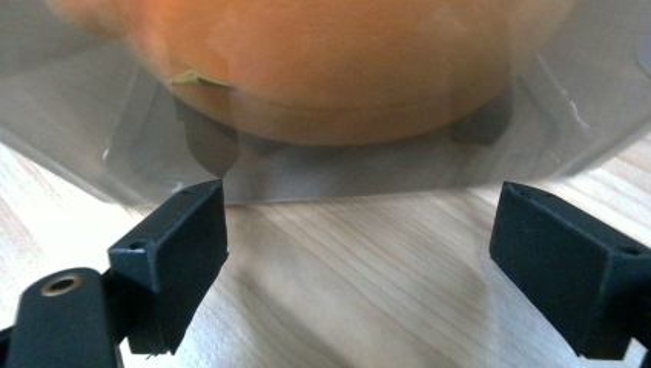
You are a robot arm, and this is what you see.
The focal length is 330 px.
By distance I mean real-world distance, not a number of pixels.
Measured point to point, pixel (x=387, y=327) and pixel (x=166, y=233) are 6.9 cm apart.
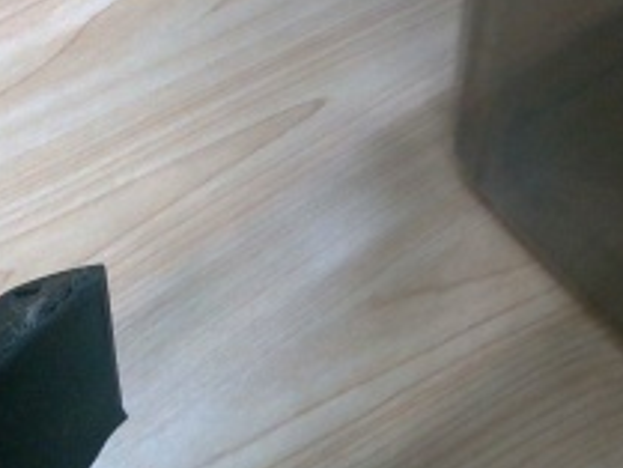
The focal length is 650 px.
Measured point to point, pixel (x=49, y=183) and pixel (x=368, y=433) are 10.4 cm apart.
